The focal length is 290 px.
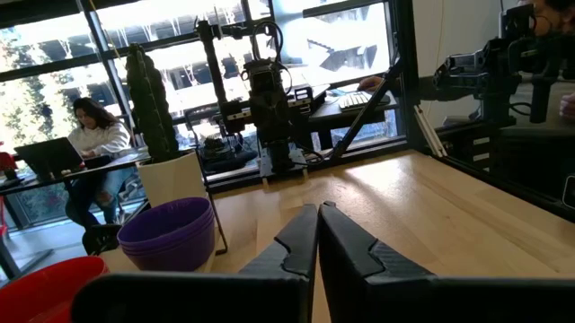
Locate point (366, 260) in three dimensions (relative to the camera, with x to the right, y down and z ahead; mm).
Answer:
(16, 21, 63)

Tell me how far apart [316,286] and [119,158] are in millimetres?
2018

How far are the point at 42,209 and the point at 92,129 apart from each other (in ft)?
4.895

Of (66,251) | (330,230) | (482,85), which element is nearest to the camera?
(330,230)

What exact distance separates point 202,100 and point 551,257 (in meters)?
3.194

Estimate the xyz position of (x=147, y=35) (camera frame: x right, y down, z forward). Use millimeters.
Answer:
(-1400, -1267, 2835)

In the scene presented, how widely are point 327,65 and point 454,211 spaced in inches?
114.58

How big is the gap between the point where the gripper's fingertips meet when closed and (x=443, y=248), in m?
0.354

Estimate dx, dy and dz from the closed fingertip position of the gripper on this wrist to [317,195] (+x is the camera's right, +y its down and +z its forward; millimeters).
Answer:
(50, 49, 533)

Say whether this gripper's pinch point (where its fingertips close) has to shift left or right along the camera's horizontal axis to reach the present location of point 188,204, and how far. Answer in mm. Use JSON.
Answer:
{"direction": "left", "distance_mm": 169}

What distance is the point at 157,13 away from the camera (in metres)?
2.778

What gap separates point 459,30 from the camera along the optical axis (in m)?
2.374

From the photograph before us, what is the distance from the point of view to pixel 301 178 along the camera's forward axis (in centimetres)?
76.5

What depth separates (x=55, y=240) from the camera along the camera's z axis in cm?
272.0

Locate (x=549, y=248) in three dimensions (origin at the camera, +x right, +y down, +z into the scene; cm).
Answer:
(31.4, 10.3, 34.9)

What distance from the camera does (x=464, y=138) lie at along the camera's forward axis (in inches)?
29.93

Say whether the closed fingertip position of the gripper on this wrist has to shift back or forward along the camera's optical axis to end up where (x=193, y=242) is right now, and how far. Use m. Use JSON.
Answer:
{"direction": "forward", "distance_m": 0.263}

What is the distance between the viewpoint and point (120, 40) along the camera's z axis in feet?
9.262

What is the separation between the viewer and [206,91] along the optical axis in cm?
312.9

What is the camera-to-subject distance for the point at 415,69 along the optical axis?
708 millimetres

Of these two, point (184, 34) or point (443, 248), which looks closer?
point (443, 248)

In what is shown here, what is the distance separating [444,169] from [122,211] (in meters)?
2.540

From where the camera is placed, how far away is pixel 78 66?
9.368ft

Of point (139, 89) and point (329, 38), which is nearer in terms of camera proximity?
point (139, 89)

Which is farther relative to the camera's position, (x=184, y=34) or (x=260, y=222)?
(x=184, y=34)

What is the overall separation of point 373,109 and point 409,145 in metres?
0.144

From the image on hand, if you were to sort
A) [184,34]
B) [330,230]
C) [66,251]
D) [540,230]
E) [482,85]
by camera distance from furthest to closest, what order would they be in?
1. [184,34]
2. [66,251]
3. [482,85]
4. [540,230]
5. [330,230]
